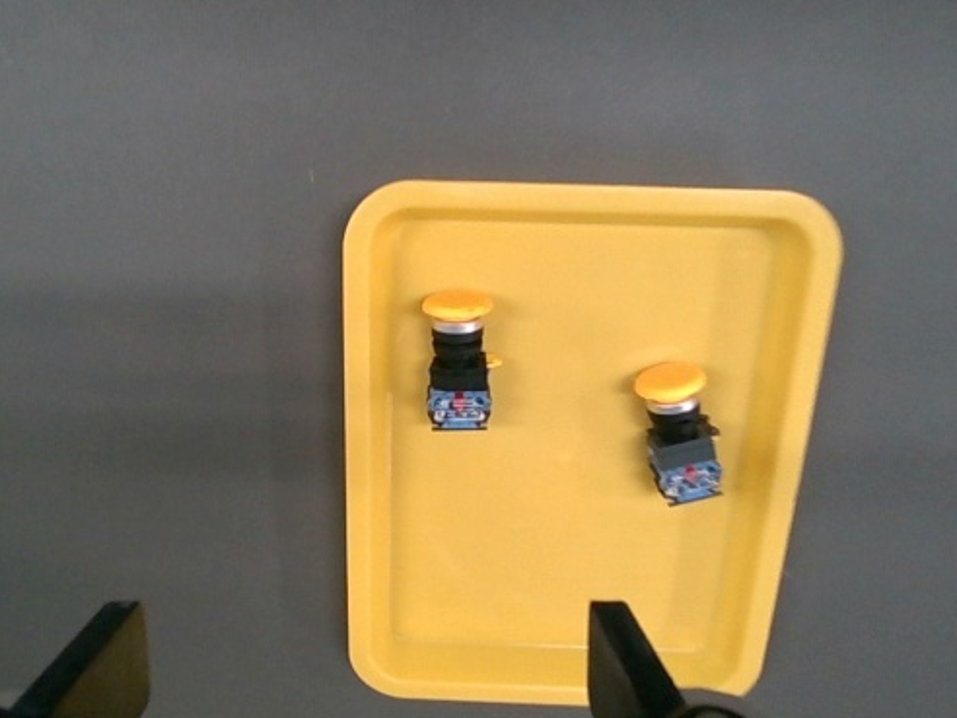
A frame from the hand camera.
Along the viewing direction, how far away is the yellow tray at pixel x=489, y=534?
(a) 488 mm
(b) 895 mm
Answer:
a
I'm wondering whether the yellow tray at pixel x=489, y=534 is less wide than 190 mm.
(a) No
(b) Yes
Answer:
a
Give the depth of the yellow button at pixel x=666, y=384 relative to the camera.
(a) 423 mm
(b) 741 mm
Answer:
a
